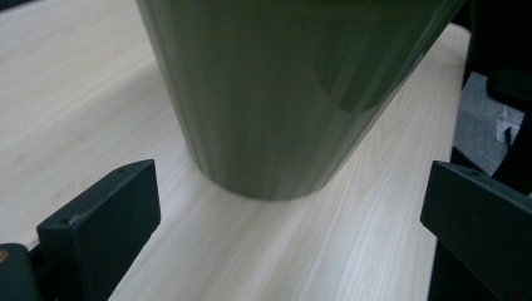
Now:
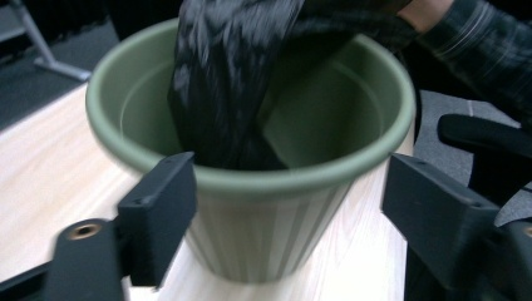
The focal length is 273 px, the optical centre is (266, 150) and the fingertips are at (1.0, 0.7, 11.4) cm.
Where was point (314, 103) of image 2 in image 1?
out of view
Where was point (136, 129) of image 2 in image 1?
out of view
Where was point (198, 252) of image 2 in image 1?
[192, 150]
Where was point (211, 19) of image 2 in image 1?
out of view
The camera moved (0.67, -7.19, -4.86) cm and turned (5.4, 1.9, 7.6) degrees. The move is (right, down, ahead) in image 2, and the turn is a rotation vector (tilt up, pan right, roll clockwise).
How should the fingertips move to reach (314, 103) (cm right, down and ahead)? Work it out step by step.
In image 1: out of view, so can't triangulate
Depth ≈ 28.4 cm
Right of the camera = (x - centre x) × depth / focal length = (314 - 266) × 28.4 / 273 = 5.0 cm
Down from the camera = (y - centre y) × depth / focal length = (103 - 150) × 28.4 / 273 = -4.9 cm
From the fingertips = (right, down, depth) - fingertips = (5.0, -4.9, 28.4) - (1.0, 0.7, 11.4) = (4.0, -5.6, 17.0) cm
Between the fingers? no
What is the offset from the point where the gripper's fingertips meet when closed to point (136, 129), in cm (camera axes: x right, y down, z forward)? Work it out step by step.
In image 1: out of view, so can't triangulate
Depth ≈ 22.1 cm
Right of the camera = (x - centre x) × depth / focal length = (136 - 266) × 22.1 / 273 = -10.5 cm
Down from the camera = (y - centre y) × depth / focal length = (129 - 150) × 22.1 / 273 = -1.7 cm
From the fingertips = (right, down, depth) - fingertips = (-10.5, -1.7, 22.1) - (1.0, 0.7, 11.4) = (-11.5, -2.4, 10.7) cm
Between the fingers? no
